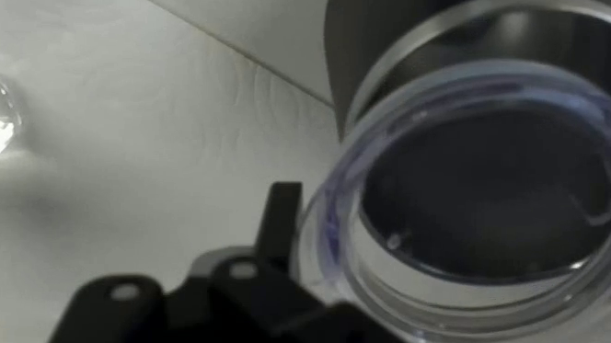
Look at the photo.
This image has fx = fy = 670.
which nearer the spot at (487, 120) vs the spot at (321, 105): The spot at (487, 120).
farther item, the spot at (176, 194) vs the spot at (498, 183): The spot at (176, 194).
more distant: the spot at (61, 97) or the spot at (18, 303): The spot at (18, 303).
the spot at (166, 148) depth: 29.2 cm.
straight-line distance the spot at (166, 148) to the spot at (321, 105): 7.0 cm.
